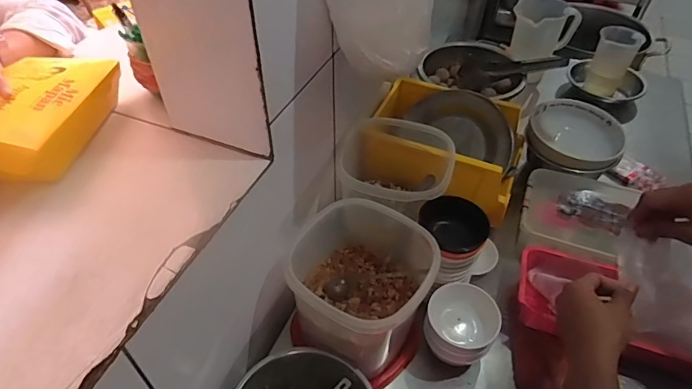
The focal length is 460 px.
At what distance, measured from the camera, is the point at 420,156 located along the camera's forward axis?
0.754 metres

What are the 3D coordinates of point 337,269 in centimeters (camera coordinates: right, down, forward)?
(-1.2, 10.4, 63.6)

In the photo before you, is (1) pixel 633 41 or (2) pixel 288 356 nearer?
(2) pixel 288 356

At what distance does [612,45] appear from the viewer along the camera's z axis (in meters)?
1.058

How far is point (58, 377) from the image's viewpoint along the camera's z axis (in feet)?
1.096

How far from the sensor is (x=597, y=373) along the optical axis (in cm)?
45.4

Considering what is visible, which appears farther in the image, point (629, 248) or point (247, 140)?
point (629, 248)

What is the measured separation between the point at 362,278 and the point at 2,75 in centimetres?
47.4

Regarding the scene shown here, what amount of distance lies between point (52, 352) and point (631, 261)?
2.026 feet

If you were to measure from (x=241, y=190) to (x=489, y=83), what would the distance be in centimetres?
71.4

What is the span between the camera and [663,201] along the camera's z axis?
54.7 centimetres

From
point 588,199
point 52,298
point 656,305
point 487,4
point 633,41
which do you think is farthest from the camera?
point 487,4

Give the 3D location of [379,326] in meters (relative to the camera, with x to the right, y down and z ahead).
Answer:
(0.035, 0.139, 0.482)

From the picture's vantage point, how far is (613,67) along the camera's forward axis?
1.096 meters

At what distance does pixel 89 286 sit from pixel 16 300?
2.20 inches

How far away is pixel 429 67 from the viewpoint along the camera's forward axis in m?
1.070

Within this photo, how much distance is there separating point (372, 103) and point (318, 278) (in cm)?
40.6

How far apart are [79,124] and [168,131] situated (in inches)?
3.57

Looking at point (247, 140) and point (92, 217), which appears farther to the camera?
point (247, 140)

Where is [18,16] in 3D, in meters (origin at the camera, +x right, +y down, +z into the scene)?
(-0.440, -0.239, 0.622)

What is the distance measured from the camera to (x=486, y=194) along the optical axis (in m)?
0.765

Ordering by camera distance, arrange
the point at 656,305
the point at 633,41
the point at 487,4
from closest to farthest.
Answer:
the point at 656,305
the point at 633,41
the point at 487,4

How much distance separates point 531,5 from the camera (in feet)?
3.431
